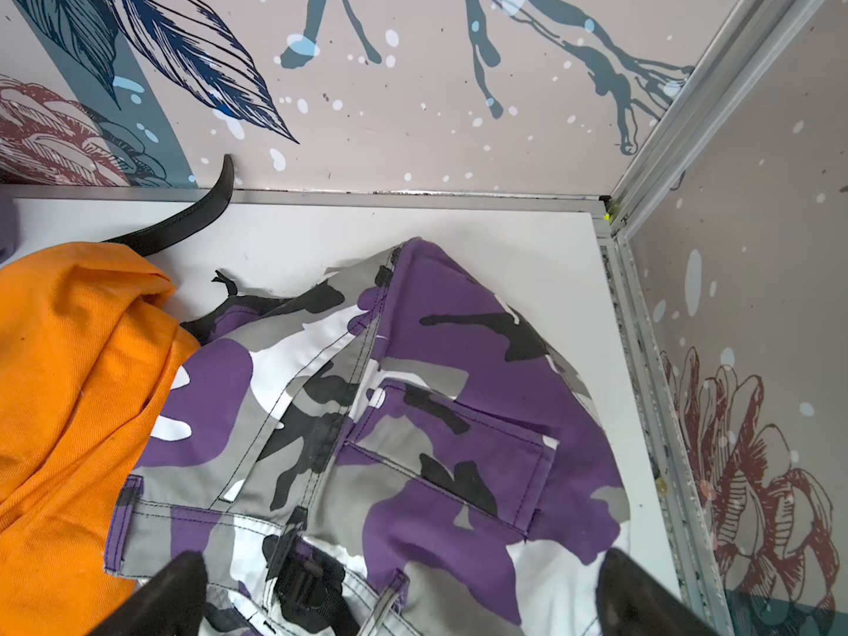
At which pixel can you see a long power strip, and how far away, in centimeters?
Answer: No long power strip in view, so I can't say.
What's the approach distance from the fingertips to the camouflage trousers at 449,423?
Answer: Something like 16.6 cm.
